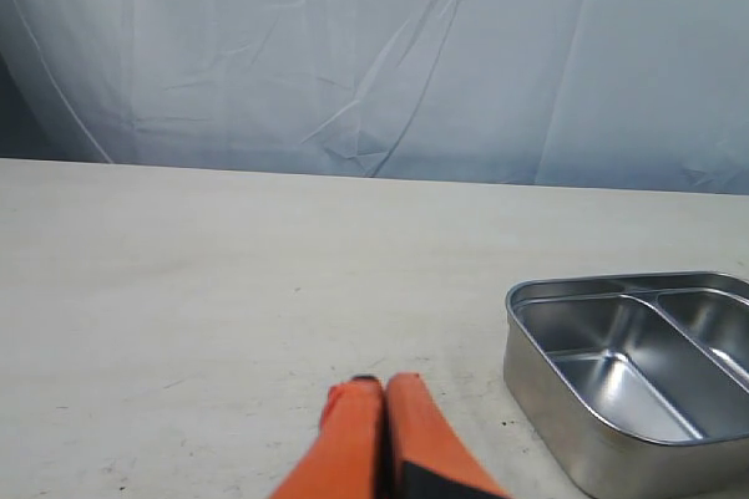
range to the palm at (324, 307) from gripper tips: Not visible
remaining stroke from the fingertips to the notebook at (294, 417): Can't see any notebook
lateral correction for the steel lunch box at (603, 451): Right by 4.5 inches
